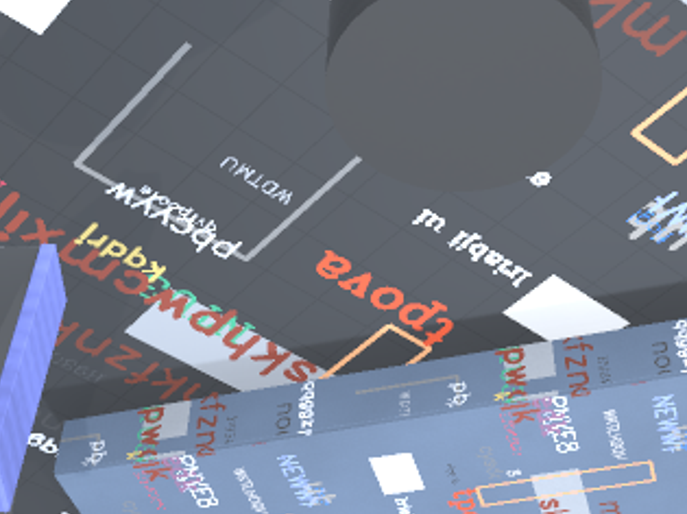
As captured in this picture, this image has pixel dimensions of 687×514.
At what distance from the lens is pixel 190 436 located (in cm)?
41.4

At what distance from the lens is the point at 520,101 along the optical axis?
0.484 ft

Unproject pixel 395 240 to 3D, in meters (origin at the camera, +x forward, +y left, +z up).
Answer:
(0.373, -0.014, 0.004)

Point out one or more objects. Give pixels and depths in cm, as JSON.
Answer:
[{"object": "book", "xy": [430, 508], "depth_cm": 42.8}]

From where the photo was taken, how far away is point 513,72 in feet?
0.475

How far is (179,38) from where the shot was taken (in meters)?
0.326

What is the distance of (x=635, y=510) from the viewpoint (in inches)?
16.82

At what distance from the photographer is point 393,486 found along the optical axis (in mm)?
420

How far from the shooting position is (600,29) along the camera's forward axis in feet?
1.053

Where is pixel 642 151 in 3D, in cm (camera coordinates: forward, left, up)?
(34.8, -7.7, 2.7)

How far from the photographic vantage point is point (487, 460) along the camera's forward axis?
0.410m
